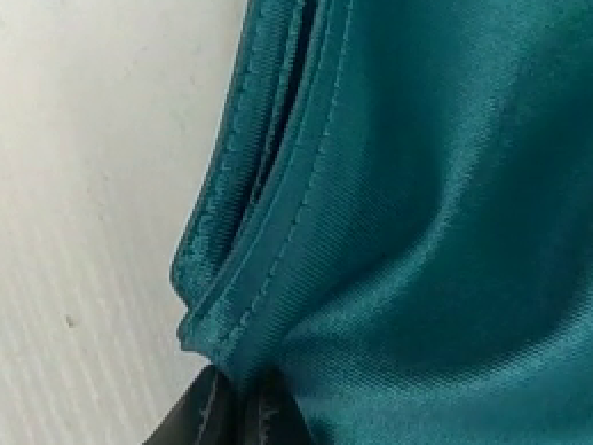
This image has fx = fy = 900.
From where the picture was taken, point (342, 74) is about 15.2 cm away.
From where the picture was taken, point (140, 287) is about 18.8 cm away.
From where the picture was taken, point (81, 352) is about 19.3 cm away.
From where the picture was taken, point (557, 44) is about 15.5 cm away.
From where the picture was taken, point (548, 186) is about 15.6 cm away.
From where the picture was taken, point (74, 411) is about 19.5 cm away.
